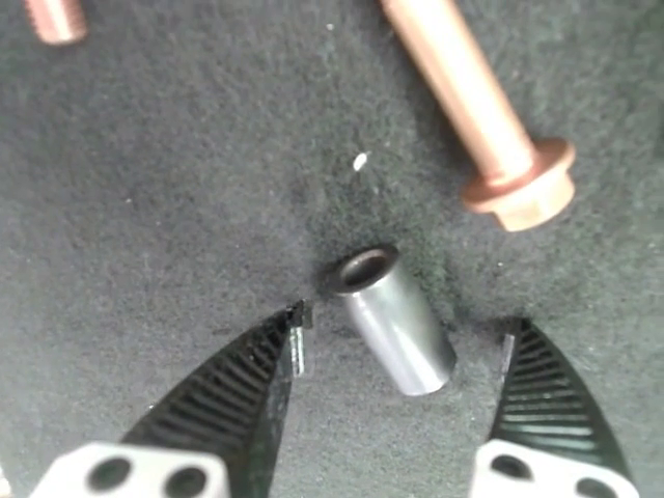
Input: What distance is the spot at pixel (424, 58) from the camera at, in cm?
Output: 8.4
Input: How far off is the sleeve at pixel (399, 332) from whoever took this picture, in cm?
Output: 11.7
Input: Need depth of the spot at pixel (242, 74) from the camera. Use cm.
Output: 9.9
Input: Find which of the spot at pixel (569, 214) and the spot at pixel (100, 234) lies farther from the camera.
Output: spot at pixel (100, 234)
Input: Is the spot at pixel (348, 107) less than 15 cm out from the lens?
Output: yes
